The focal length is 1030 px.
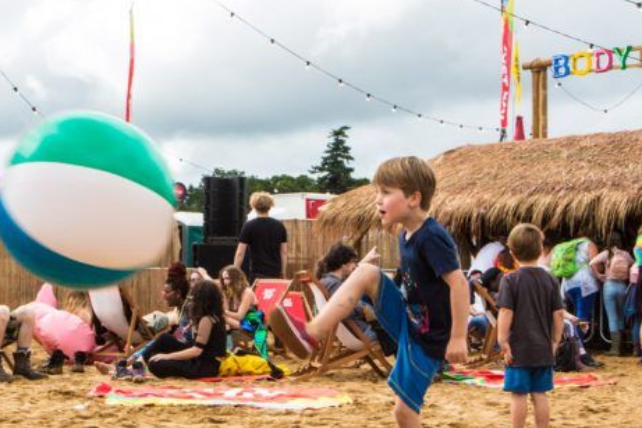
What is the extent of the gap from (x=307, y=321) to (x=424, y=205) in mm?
5889

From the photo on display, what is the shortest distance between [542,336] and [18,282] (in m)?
11.7

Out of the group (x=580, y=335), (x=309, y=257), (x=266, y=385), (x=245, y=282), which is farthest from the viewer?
(x=309, y=257)

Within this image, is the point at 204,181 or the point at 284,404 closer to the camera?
the point at 284,404

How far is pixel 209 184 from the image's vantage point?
15401mm

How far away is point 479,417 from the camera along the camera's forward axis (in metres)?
6.97

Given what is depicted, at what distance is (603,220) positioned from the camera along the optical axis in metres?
14.6

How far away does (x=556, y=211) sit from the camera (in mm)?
14995

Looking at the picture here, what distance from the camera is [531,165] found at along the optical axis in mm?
16429

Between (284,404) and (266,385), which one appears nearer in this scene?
(284,404)

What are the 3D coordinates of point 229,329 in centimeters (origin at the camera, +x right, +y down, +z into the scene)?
(-87, 110, 976)

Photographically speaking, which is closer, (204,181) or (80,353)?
(80,353)

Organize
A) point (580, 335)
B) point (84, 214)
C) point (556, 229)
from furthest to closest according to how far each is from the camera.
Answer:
1. point (556, 229)
2. point (580, 335)
3. point (84, 214)

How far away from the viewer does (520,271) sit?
251 inches

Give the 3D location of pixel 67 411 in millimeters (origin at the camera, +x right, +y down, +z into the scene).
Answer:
(-1616, 1263, 6477)

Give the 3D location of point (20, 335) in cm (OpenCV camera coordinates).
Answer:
(-263, 106, 885)

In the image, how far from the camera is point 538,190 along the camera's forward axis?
15.4 m

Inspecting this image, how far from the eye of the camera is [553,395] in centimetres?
859

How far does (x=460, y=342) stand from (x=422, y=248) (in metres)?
0.41

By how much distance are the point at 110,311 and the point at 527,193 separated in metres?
7.77

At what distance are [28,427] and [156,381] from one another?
8.77 feet

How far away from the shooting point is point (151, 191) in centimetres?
342

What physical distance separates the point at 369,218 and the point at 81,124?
46.0 feet
